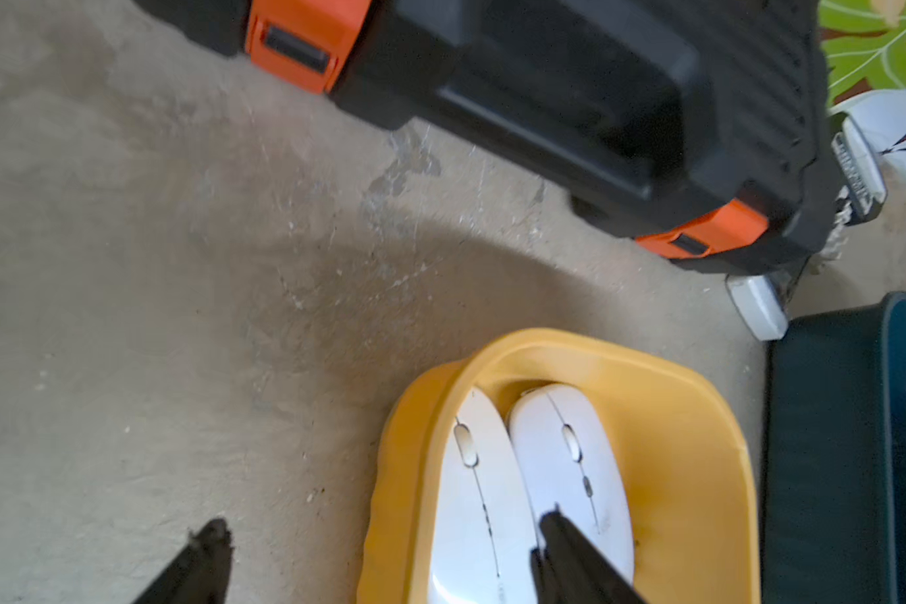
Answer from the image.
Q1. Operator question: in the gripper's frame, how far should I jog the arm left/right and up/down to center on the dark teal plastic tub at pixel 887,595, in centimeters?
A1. You'd move 24.5 centimetres right and 13.6 centimetres down.

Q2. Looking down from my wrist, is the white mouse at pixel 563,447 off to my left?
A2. Nope

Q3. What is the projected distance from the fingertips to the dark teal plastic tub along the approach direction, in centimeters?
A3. Close to 7.0 centimetres.

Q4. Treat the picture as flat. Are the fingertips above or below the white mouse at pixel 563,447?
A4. The fingertips appear below the white mouse at pixel 563,447 in the picture.

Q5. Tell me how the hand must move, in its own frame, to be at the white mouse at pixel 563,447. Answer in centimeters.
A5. It's 7.6 centimetres right, 6.0 centimetres down and 8.6 centimetres forward.

